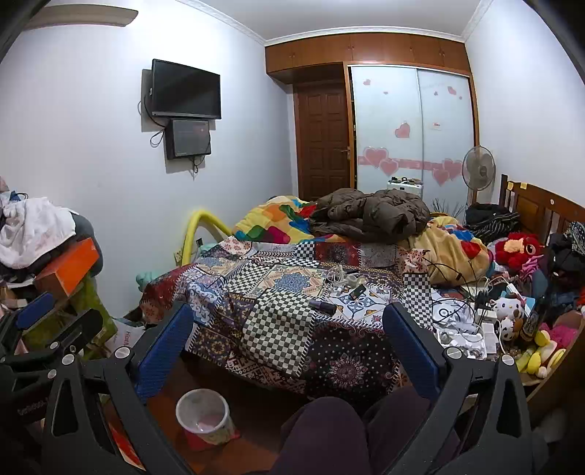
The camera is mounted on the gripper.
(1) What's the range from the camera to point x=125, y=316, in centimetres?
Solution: 112 cm
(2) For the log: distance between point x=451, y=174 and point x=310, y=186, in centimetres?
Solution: 201 cm
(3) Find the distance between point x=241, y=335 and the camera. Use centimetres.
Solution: 61 cm
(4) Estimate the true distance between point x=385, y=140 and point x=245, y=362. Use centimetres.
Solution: 244 cm
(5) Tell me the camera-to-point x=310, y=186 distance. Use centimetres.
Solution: 330 cm
